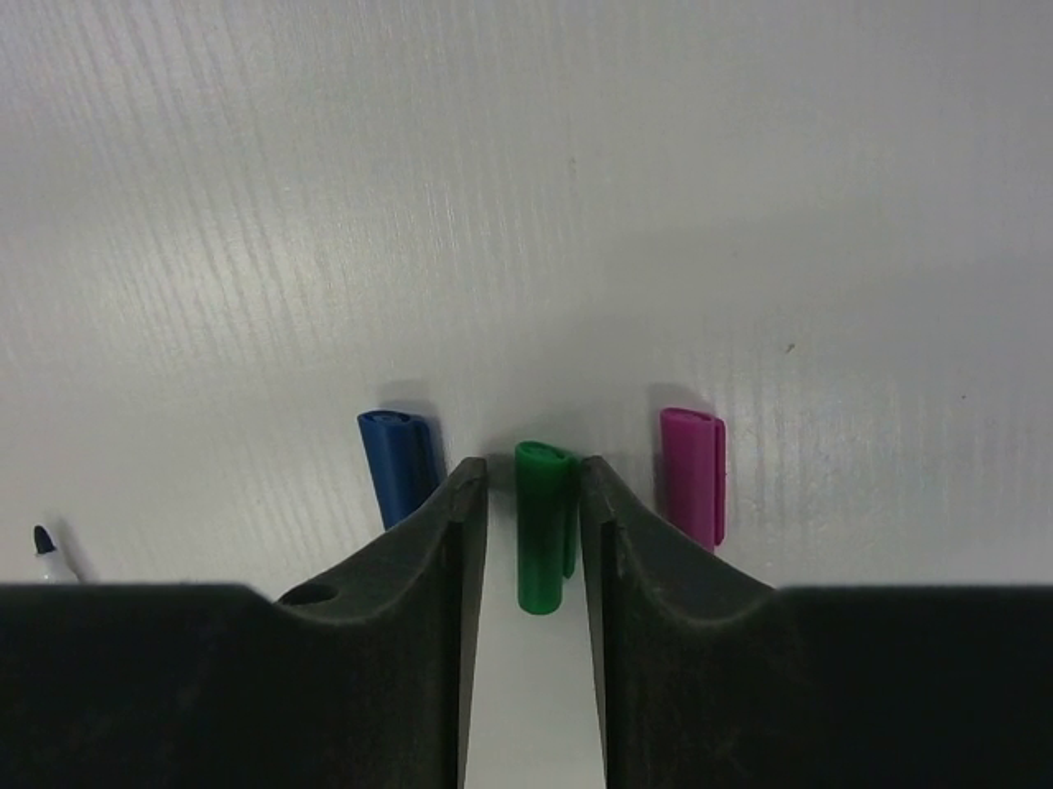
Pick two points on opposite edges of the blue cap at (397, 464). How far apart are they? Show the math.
Physical size: about 1.7 cm
Edges: (371, 471), (441, 454)
Size in pixels = sqrt((441 - 371)^2 + (471 - 454)^2) = 72 px
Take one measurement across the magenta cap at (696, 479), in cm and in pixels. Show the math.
Physical size: about 1.5 cm
Edges: (663, 479), (726, 479)
Size in pixels = 726 - 663 = 63 px
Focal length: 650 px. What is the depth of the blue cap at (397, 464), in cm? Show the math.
Depth = focal length * physical size / size in pixels = 650 * 1.7 / 72 = 15.3 cm
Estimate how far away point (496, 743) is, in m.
0.176
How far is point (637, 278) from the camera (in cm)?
13.6
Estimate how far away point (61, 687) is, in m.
0.032
